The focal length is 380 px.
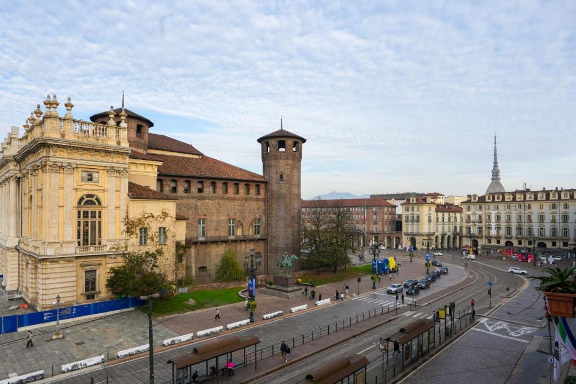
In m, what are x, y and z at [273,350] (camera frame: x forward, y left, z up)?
(24.15, 0.93, -10.14)

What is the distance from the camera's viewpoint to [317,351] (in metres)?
24.5

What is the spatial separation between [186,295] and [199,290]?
2.35 m

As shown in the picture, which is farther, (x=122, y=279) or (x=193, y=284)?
(x=193, y=284)

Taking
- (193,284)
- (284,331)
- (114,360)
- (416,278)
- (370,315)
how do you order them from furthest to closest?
(416,278) > (193,284) > (370,315) > (284,331) > (114,360)

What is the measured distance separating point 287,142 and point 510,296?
33.5 metres

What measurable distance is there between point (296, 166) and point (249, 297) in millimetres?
24916

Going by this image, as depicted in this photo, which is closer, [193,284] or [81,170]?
[81,170]

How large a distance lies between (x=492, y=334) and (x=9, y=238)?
48818 mm

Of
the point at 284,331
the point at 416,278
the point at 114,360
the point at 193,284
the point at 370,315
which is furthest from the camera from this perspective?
the point at 416,278

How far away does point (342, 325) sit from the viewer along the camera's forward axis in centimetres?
3080

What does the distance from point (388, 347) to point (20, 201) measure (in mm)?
40776

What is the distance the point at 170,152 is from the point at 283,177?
15683 millimetres

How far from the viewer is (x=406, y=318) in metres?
32.7

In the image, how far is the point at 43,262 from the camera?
32.1m

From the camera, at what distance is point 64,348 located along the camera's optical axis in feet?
82.4

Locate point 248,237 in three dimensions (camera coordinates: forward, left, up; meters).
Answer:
(52.67, 5.45, -6.31)

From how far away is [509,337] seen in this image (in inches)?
1089

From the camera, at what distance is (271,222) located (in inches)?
2156

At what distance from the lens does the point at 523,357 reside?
2345 centimetres

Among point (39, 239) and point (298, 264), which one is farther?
point (298, 264)

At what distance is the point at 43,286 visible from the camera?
3202cm

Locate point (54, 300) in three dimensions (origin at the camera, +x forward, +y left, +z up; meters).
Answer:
(32.16, 19.58, -9.11)
